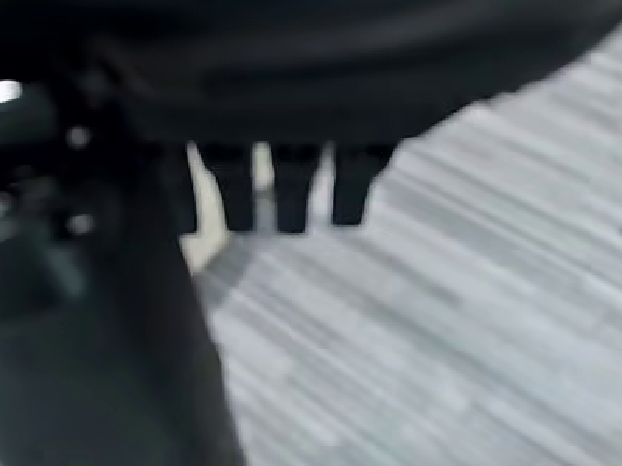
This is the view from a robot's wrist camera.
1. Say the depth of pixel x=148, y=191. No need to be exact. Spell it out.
seven centimetres
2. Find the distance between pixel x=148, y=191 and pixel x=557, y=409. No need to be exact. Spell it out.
seventy-five centimetres
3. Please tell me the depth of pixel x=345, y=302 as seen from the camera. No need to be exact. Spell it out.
seventy-five centimetres
